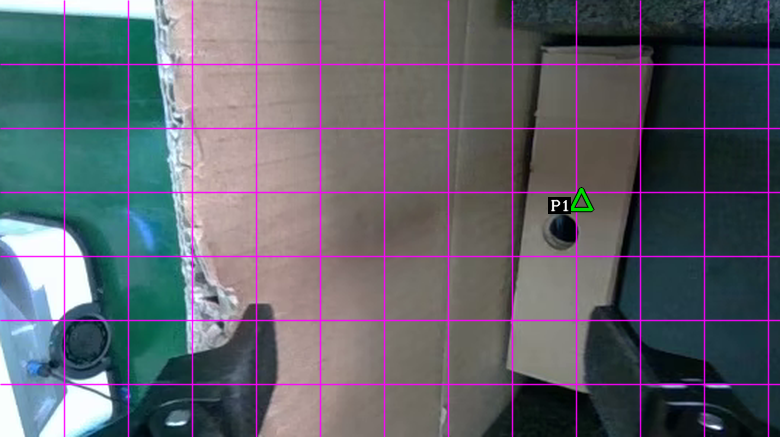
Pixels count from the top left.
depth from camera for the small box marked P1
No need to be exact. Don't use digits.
Thirty-two centimetres
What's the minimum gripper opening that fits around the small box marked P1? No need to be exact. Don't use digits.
Five centimetres
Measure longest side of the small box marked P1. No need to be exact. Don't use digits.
Eighteen centimetres
